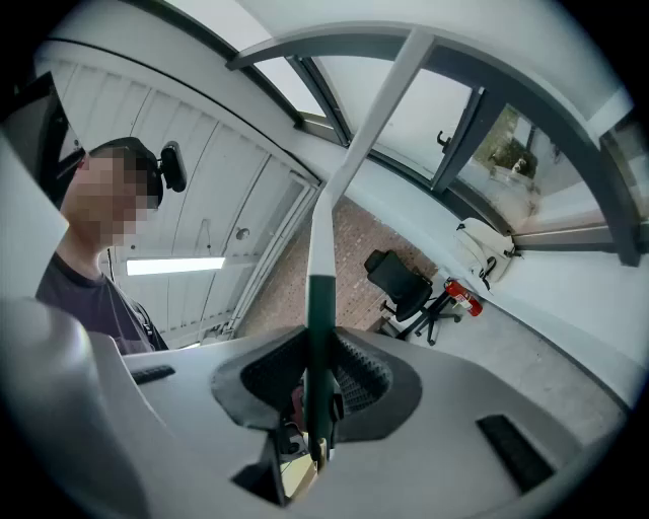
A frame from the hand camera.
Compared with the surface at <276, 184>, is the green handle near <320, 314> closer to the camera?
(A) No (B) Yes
B
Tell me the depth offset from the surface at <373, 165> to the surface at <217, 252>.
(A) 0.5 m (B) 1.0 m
B
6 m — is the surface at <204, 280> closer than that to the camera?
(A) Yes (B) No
A
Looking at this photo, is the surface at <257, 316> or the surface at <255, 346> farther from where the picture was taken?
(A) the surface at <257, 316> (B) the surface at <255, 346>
A
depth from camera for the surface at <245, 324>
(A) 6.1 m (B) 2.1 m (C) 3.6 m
C
